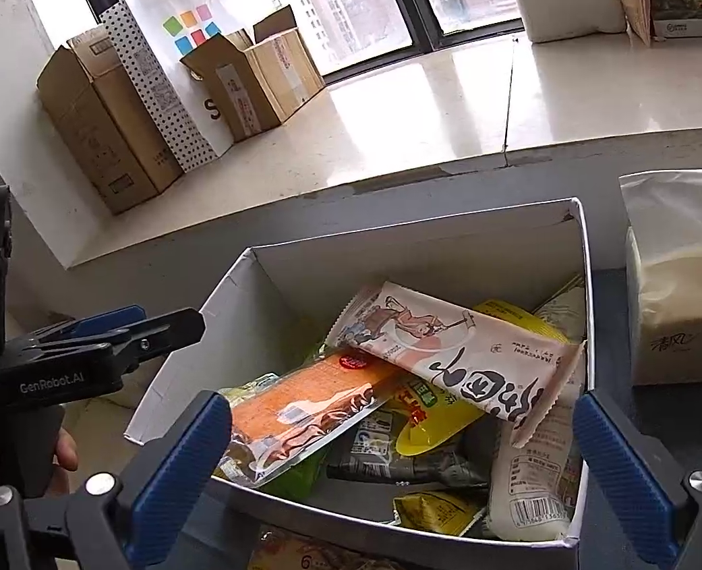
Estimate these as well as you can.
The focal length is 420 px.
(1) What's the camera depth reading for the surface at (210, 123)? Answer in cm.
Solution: 73.9
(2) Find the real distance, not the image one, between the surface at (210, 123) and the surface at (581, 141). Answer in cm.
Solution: 68.7
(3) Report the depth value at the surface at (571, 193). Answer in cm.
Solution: 29.3
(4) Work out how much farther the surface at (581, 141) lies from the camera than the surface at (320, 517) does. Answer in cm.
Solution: 9.7
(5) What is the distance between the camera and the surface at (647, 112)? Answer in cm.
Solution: 25.4
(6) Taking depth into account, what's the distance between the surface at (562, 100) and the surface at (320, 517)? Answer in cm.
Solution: 38.8
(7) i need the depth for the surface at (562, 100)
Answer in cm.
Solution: 32.8
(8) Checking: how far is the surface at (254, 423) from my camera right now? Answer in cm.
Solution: 22.7
